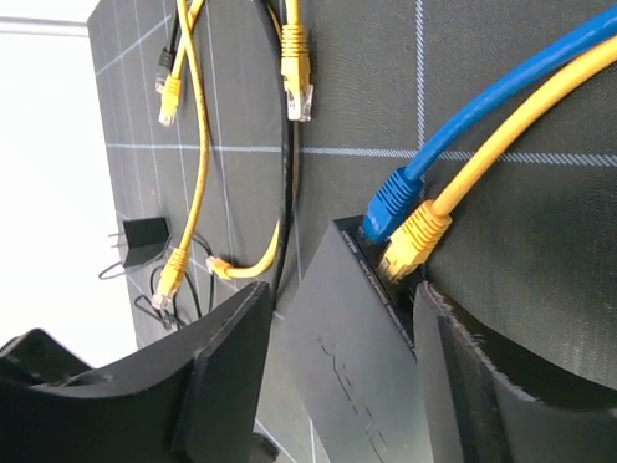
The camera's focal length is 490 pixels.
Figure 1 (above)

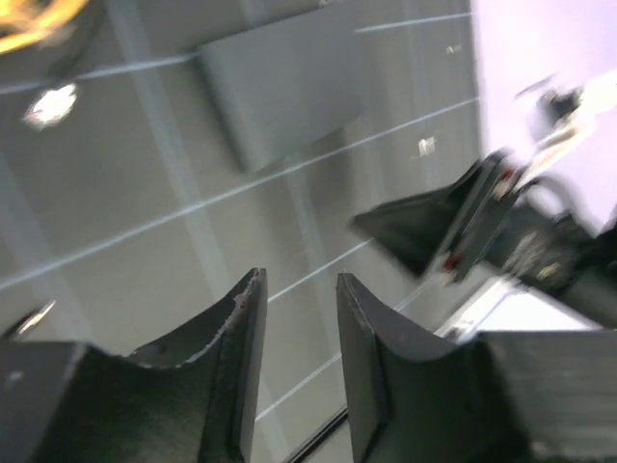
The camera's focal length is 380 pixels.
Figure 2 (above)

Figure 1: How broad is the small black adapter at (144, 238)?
~0.042 m
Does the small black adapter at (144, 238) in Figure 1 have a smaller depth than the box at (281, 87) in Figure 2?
no
